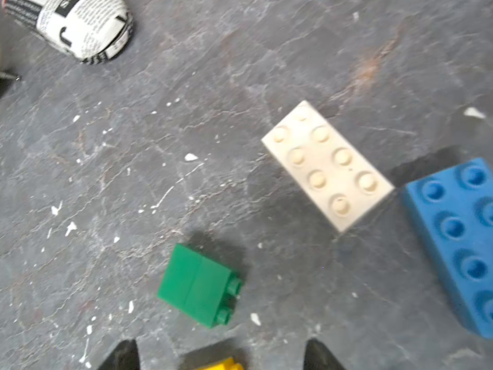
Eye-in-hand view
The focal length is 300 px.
Looking from the camera, on which side of the dark green brick seen at (199, 285) would you fail to find the long white brick seen at (325, 164), left or right? Left.
Of the long white brick seen at (325, 164) and the dark green brick seen at (199, 285), how many sit further right in the photo than the dark green brick seen at (199, 285): none or one? One.
If you were aiming the camera, would you swing it right or left to put the long blue brick seen at (486, 249) dead centre? Right.
Which half of the picture (left or right) would you mask so that the long blue brick seen at (486, 249) disappears? Right.
